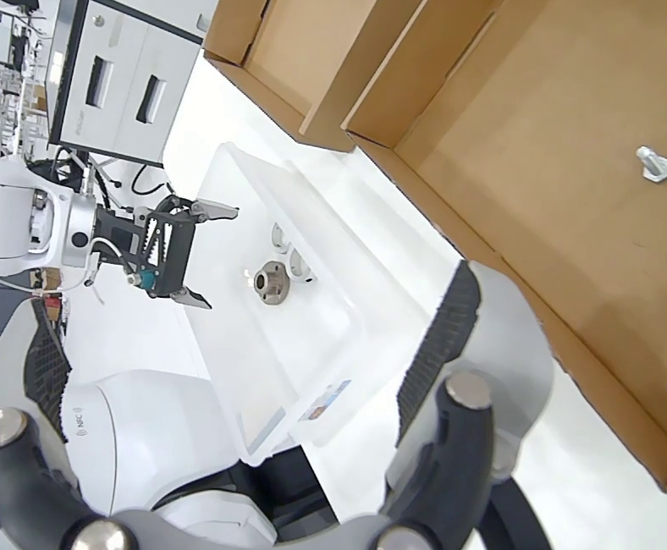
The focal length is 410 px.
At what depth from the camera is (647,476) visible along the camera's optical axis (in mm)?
254

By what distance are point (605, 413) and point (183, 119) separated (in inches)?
30.35

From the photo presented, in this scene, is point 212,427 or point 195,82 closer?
point 212,427

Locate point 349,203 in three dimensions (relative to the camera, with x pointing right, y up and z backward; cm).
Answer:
(1.2, 7.6, -44.3)

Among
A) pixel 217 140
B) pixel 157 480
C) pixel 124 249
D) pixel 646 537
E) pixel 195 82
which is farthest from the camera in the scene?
pixel 195 82

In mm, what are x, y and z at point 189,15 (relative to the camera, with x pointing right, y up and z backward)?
(-336, 606, -890)

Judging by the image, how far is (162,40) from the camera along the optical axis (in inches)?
34.87

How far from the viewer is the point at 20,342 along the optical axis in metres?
0.09

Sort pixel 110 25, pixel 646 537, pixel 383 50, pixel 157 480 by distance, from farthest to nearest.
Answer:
pixel 110 25
pixel 157 480
pixel 383 50
pixel 646 537

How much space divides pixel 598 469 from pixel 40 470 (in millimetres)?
313

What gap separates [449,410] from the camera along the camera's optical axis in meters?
0.07

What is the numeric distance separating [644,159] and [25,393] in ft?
1.06

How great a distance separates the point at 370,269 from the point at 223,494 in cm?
36.2

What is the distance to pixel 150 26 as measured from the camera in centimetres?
84.7

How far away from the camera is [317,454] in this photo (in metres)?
0.44

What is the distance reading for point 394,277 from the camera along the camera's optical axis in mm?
394

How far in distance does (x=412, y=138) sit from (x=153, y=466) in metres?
0.46

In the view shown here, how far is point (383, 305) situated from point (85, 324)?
3715mm

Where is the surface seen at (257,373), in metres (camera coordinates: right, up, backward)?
(-0.092, -0.116, -0.462)

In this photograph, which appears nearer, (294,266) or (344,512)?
(344,512)

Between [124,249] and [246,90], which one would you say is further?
[246,90]

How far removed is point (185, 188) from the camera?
0.71m

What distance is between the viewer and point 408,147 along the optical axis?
0.39 metres
